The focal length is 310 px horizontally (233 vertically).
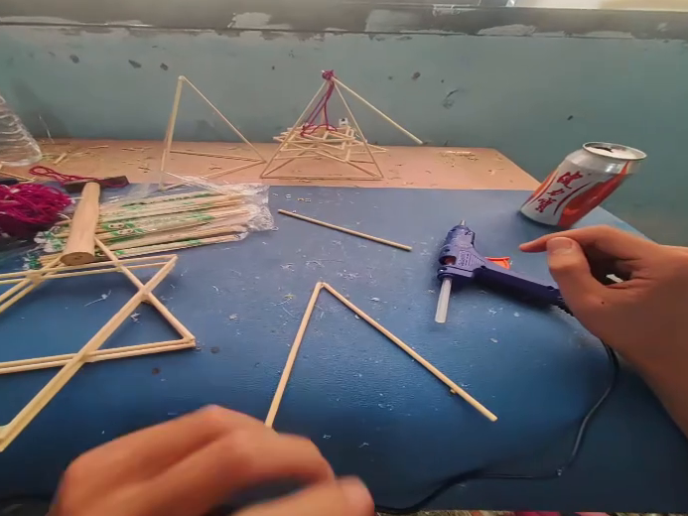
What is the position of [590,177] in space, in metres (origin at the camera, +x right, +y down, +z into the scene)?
(0.252, -0.112, 0.376)

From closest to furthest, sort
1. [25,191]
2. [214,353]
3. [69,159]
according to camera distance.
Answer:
[214,353] < [25,191] < [69,159]

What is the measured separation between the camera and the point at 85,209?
0.989 feet

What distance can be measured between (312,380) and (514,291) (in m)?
0.22

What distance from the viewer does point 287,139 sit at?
45.9cm

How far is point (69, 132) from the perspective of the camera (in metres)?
0.54

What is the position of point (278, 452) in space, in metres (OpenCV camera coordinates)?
(-0.022, 0.083, 0.099)

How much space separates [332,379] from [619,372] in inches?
8.05

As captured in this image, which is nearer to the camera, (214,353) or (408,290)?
(214,353)

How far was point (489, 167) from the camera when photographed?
1.972 ft

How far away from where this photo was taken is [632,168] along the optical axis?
1.202 ft

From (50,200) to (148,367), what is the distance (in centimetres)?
27.6

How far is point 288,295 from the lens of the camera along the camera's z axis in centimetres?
28.4

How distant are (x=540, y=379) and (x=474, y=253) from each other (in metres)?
0.15

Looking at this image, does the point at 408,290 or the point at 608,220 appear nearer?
the point at 408,290

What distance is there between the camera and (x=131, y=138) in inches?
22.29

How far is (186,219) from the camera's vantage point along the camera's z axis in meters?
0.33

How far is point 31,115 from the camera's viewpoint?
1.636 ft

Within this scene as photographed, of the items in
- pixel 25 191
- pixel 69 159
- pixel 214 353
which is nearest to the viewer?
pixel 214 353

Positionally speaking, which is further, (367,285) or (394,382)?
(367,285)

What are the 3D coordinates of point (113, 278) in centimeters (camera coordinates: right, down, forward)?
(-22.1, 2.6, 26.9)

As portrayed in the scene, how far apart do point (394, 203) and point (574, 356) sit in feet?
0.93

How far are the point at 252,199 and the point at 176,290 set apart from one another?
17.6 cm
